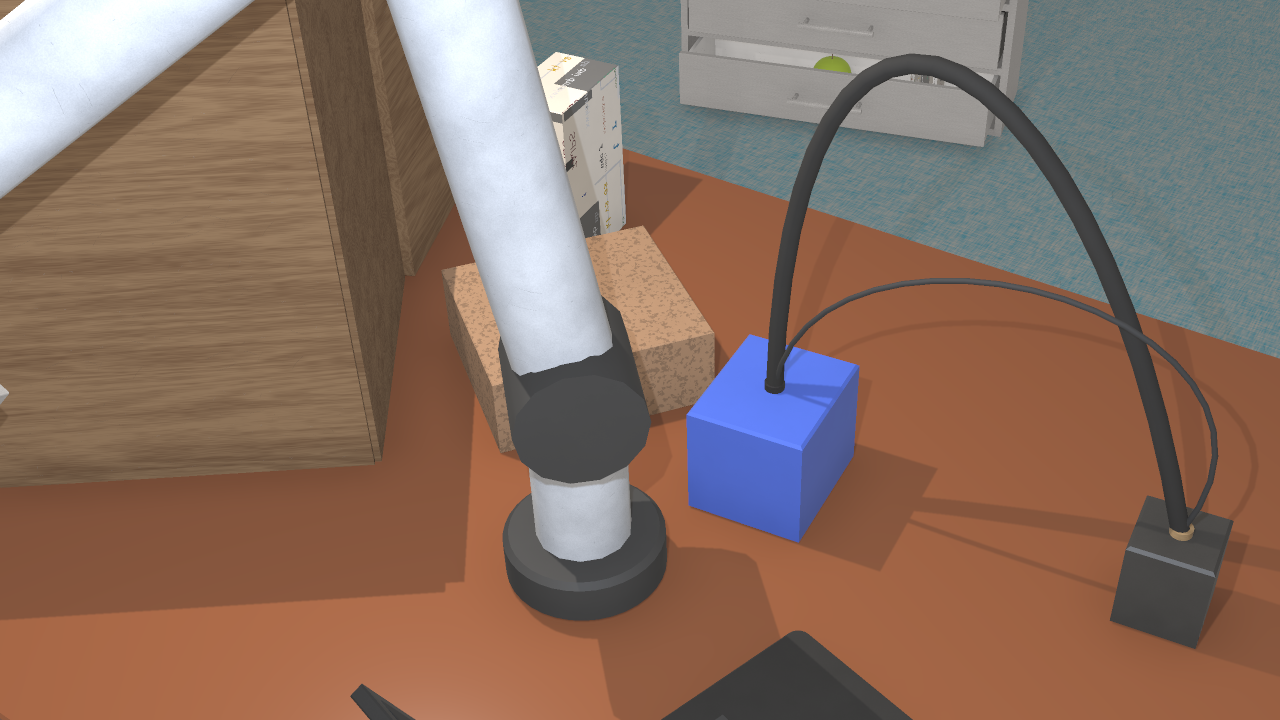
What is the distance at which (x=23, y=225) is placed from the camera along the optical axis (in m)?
0.966

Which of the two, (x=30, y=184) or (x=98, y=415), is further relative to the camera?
(x=98, y=415)

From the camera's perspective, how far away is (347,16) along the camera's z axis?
3.523ft

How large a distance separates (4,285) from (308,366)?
20.3 cm

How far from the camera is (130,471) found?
43.19 inches

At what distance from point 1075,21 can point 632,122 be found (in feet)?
3.356

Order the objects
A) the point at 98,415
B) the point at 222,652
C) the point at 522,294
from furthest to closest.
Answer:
the point at 98,415 → the point at 222,652 → the point at 522,294

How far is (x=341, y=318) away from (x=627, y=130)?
1.957 m

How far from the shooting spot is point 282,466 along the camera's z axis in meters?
1.101

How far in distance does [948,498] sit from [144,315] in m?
0.565

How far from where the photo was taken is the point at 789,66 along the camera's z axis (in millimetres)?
2845

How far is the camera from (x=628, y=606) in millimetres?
975

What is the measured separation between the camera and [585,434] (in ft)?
2.914

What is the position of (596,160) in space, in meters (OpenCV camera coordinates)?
(-0.037, -0.168, 1.266)

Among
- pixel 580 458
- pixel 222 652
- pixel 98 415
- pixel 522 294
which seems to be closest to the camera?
pixel 522 294

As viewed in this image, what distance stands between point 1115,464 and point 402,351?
55.4 centimetres

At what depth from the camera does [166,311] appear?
101.3 centimetres

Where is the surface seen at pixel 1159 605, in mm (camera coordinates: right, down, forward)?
(321, 152, 931)

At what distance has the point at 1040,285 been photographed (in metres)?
1.253

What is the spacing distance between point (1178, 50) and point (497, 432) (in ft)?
8.029

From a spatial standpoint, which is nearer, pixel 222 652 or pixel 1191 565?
pixel 1191 565

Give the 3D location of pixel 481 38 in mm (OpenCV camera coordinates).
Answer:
(-78, -158, 742)
